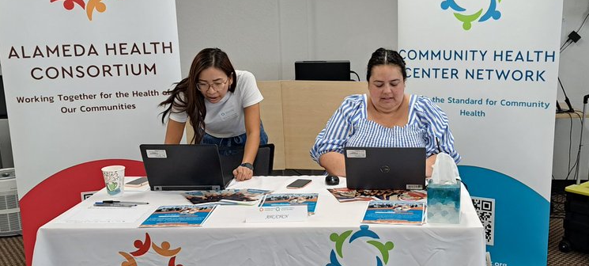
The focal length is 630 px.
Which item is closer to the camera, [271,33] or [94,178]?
[94,178]

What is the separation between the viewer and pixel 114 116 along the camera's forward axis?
331 cm

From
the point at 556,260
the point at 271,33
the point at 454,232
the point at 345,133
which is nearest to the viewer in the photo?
the point at 454,232

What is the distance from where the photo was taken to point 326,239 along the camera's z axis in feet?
6.69

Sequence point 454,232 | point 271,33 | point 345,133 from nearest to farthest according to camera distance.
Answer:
point 454,232 < point 345,133 < point 271,33

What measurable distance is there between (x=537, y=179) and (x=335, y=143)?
110cm

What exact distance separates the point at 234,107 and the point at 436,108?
98cm

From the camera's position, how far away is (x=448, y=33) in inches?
127

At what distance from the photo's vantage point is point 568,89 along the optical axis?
480cm

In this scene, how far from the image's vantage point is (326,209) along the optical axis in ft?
7.30

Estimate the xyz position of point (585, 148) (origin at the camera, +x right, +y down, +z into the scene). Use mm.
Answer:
(2350, 121, 4913)

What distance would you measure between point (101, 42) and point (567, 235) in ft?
9.43

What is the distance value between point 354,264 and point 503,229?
1577mm

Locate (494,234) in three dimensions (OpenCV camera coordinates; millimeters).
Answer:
(1089, 552, 3329)

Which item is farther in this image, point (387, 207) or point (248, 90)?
point (248, 90)

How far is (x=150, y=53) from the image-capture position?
3259mm

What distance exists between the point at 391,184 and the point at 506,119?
1.09m

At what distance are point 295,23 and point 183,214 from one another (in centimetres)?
364

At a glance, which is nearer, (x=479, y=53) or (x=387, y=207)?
(x=387, y=207)

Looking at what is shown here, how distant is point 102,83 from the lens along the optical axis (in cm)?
326

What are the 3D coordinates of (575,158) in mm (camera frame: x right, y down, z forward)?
(2299, 207, 4971)

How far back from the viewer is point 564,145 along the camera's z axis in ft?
16.3

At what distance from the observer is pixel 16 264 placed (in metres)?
3.93
